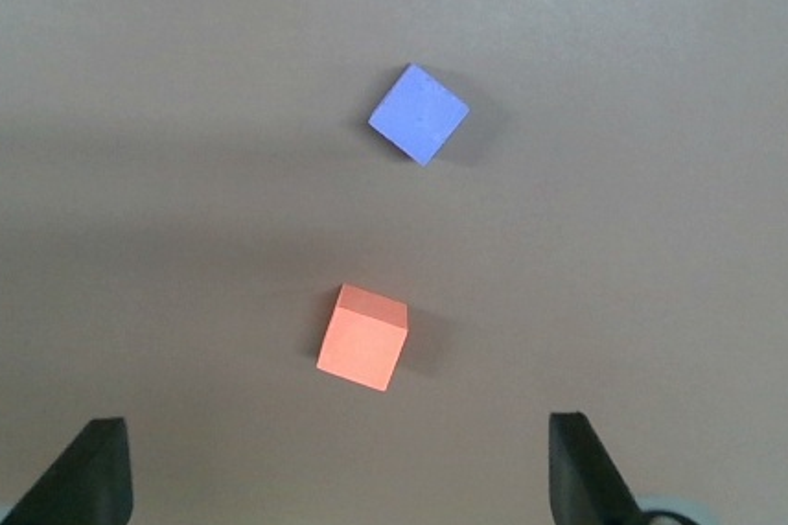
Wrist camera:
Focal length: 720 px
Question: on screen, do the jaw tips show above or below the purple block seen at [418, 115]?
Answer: In the photo, the jaw tips are below the purple block seen at [418, 115].

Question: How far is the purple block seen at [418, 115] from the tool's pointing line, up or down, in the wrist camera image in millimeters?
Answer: The purple block seen at [418, 115] is 52 mm up.

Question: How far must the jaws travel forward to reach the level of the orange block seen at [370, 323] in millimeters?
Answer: Something like 424 mm.

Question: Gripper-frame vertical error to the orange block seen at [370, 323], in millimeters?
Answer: The gripper's vertical error to the orange block seen at [370, 323], expressed in its own frame, is 123 mm down.

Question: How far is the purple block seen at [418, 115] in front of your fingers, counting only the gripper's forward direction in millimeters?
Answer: Roughly 414 mm.

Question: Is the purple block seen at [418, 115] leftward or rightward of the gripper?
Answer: I'd say right.

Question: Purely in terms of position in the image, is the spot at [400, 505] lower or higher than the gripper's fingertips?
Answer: In the image, the spot at [400, 505] appears lower than the gripper's fingertips.

